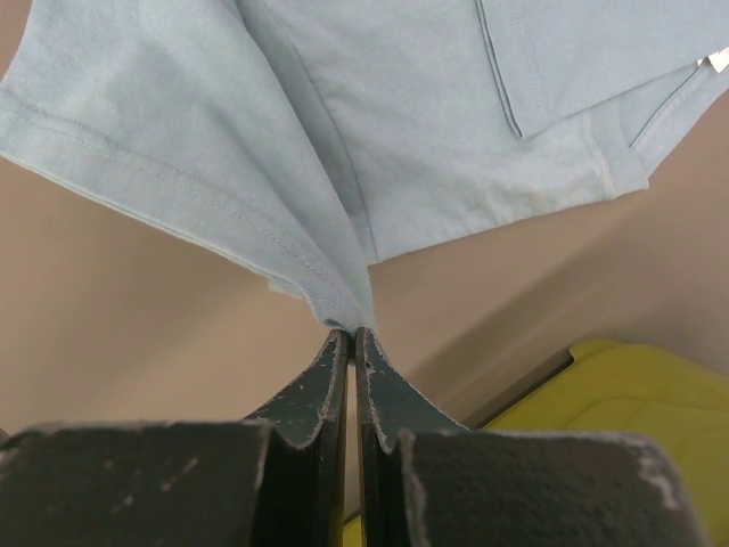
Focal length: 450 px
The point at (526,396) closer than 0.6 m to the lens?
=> Yep
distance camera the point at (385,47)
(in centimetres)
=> It's 23.4 cm away.
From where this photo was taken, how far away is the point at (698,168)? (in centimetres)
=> About 30.2 cm.
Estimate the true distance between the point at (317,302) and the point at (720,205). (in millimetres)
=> I get 324 mm.
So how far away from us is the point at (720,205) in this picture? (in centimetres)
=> That's 31.6 cm.
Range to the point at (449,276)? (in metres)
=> Depth: 0.283 m.
